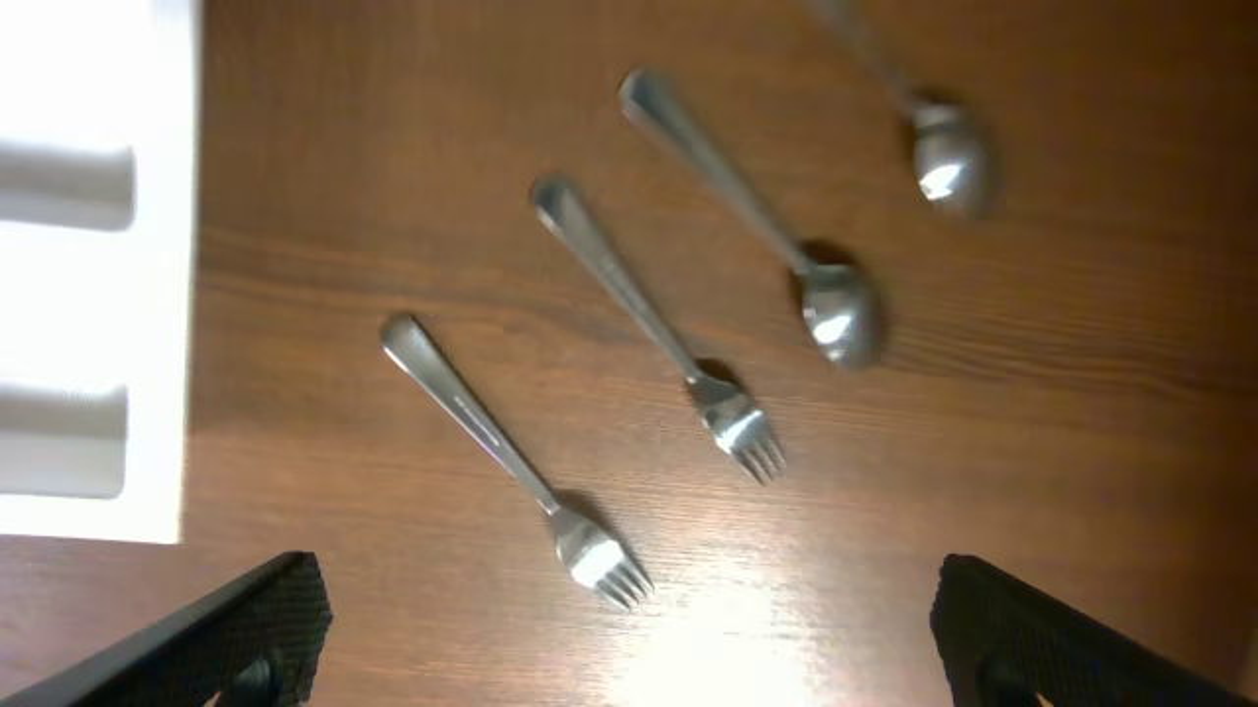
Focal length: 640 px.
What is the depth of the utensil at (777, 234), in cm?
31.7
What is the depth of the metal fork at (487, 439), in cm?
32.3
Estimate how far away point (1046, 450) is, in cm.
35.4
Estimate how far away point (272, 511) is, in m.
0.30
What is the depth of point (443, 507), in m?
0.31
